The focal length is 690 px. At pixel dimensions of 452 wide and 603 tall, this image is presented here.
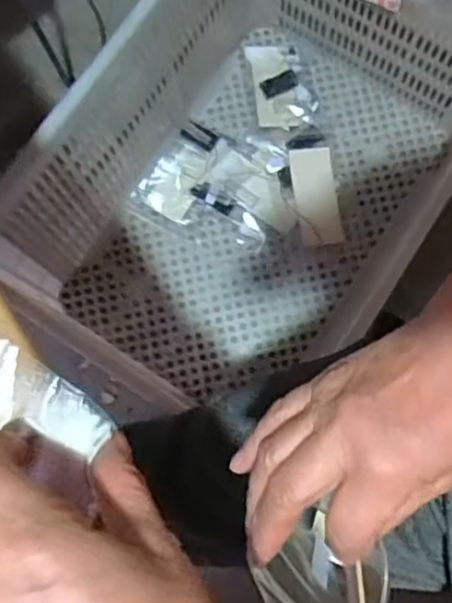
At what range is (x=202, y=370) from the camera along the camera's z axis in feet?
3.410

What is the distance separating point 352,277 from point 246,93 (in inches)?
13.71

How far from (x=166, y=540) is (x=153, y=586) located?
0.028m

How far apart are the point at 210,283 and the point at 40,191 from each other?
323 mm

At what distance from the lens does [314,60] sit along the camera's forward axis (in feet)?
3.732

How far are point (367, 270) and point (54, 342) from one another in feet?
1.720

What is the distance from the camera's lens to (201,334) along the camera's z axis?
1.052 meters

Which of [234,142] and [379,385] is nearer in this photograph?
[379,385]

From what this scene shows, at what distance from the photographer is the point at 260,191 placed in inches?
42.49

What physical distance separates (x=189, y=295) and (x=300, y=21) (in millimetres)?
482

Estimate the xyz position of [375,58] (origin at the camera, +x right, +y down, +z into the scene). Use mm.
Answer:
(234, -382, 1065)

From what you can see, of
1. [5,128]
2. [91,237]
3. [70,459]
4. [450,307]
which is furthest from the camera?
[5,128]

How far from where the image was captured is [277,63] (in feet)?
3.700

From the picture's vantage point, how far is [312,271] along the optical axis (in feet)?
3.507

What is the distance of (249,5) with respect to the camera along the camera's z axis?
112.5cm

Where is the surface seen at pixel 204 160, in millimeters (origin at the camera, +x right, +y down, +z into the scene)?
(-33, -223, 1095)

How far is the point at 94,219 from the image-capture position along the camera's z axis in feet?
3.327

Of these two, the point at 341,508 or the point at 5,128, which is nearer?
the point at 341,508

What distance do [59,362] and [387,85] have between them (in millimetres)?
703

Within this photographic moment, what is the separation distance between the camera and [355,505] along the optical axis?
29.3 cm

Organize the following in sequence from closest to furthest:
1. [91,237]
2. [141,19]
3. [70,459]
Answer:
[70,459] → [141,19] → [91,237]

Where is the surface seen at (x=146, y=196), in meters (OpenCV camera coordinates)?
(-0.123, -0.165, 1.091)
